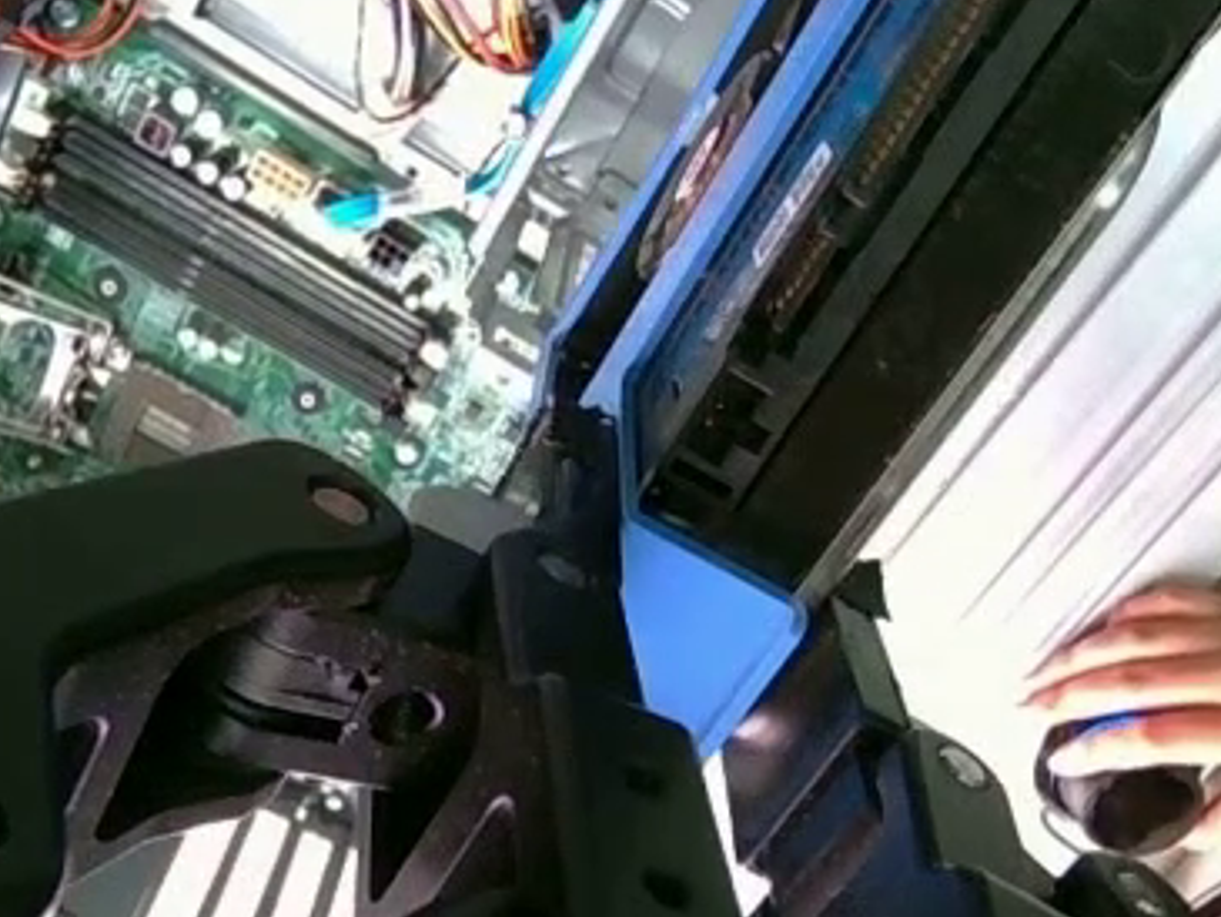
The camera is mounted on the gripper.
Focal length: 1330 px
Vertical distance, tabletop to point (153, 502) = 37 centimetres
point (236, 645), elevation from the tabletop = 37 centimetres
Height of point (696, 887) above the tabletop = 39 centimetres
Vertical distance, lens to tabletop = 45 centimetres
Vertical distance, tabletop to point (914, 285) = 32 centimetres
